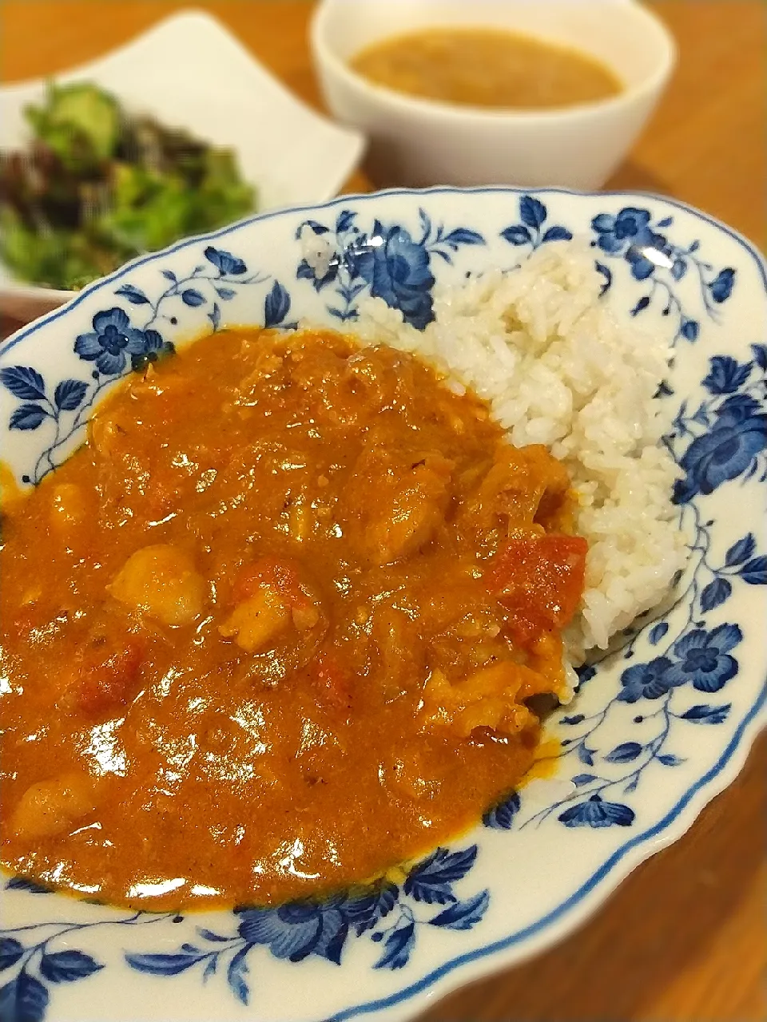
How much is the distance from the yellow soup at column 486, row 69 to the chickpea at column 161, row 584? No need to be exact.
=> The distance is about 0.27 m.
i need the depth for the yellow soup
No need to be exact.
=> 0.46 m from the camera.
What's the z-distance of the tomato chunk at column 541, row 577 from the camera? No need to be exact.
=> 0.27 m, roughly.
depth from camera for the white rice at column 566, row 413
No need to be exact.
=> Around 0.30 m.
Work out how far the chicken piece at column 482, row 700 is from the camera's viewpoint. No need to be exact.
=> That's 0.26 m.
Can you tell if the chickpea at column 161, row 584 is closer to the camera than the surface at column 282, row 257? (Y/N)
=> Y.
Measured from the camera, is the surface at column 329, row 370 farther than the surface at column 348, row 716? (Y/N)
=> Y.
